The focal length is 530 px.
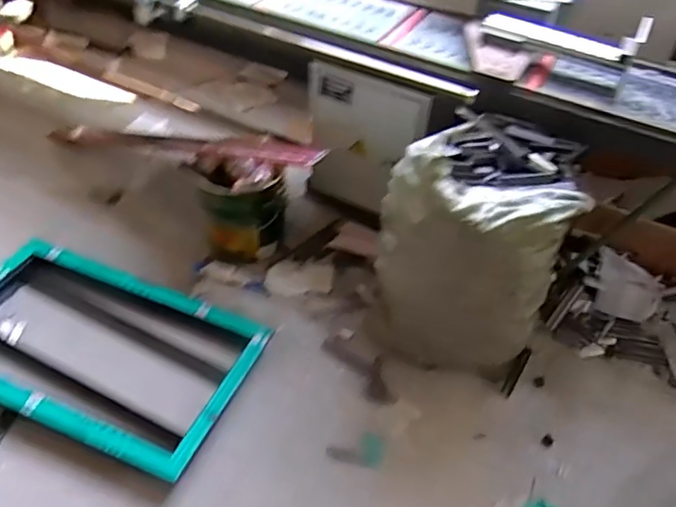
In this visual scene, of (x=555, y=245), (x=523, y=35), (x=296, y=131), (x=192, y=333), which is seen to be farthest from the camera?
(x=296, y=131)

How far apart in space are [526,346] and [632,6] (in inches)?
43.89

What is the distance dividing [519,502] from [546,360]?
1.532ft

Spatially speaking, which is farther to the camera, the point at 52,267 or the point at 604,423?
the point at 52,267

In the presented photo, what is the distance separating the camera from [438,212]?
1.19m

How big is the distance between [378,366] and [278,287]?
43.9 cm

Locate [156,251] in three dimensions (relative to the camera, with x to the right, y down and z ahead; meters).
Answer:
(-0.632, -0.009, 1.915)

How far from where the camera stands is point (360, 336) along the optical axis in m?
1.65

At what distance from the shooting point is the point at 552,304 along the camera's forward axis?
5.783 feet

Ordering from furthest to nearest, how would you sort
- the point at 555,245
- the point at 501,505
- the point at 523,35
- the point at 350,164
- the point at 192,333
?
the point at 350,164 → the point at 192,333 → the point at 523,35 → the point at 501,505 → the point at 555,245

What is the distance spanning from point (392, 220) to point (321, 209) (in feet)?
2.56

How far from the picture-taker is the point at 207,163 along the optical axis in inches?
68.84

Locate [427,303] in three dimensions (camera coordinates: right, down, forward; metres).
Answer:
(0.268, 0.148, 1.567)

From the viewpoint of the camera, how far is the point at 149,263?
1893 millimetres

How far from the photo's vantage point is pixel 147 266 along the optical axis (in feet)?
6.16

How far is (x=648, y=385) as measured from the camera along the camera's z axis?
1635mm

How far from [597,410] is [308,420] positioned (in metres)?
0.87

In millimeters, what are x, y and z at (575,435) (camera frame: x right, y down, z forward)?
(690, 528, 1507)

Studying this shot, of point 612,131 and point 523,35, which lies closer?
point 523,35

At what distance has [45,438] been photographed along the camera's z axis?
1.41 meters

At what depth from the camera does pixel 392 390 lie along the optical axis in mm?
1556

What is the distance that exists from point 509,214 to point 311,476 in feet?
2.81
